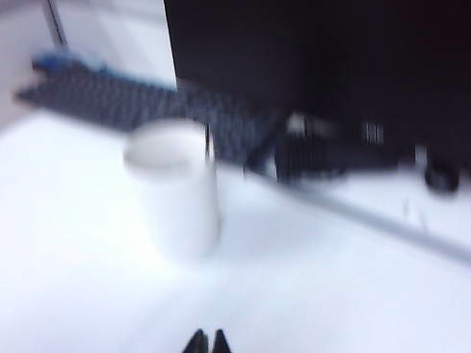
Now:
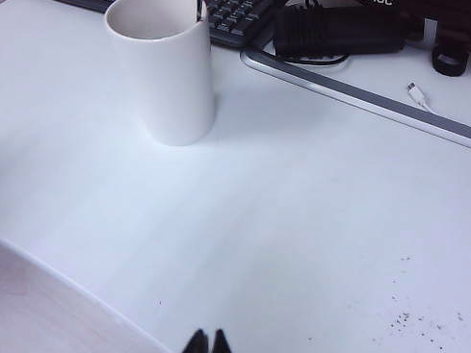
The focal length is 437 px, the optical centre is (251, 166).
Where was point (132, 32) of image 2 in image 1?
[146, 165]
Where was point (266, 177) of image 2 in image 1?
[269, 300]
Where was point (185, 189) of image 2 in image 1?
[189, 314]
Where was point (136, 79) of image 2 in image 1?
[146, 207]
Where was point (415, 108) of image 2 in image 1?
[411, 227]
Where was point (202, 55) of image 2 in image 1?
[209, 185]
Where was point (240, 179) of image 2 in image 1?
[243, 302]
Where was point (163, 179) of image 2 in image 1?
[168, 303]
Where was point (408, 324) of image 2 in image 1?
out of view
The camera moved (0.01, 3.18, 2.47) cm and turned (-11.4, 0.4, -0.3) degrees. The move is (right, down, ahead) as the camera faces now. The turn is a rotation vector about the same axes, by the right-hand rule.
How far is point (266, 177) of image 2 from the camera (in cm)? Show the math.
In image 1: (269, 300)
Lens distortion: small
Without the rotation = (269, 300) rotated by (11.4, -0.4, 0.3) degrees = (265, 209)
Disparity in y = 209 - 177 = 32 px
Pixels from centre = 209 - 166 = 43 px
Depth = (focal length × move down - pixels from centre × move ahead) / disparity = (437 × 3.18 - 43 × 2.47) / 32 = (1389.66 - 106.21) / 32 = 1283.45 / 32 = 40.1 cm
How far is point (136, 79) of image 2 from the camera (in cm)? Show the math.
In image 1: (146, 207)
Lens distortion: small
Without the rotation = (146, 207) rotated by (11.4, -0.4, 0.3) degrees = (143, 119)
Disparity in y = 119 - 79 = 40 px
Pixels from centre = 119 - 166 = -47 px
Depth = (focal length × move down - pixels from centre × move ahead) / disparity = (437 × 3.18 - (-47) × 2.47) / 40 = (1389.66 - (-116.09)) / 40 = 1505.75 / 40 = 37.6 cm
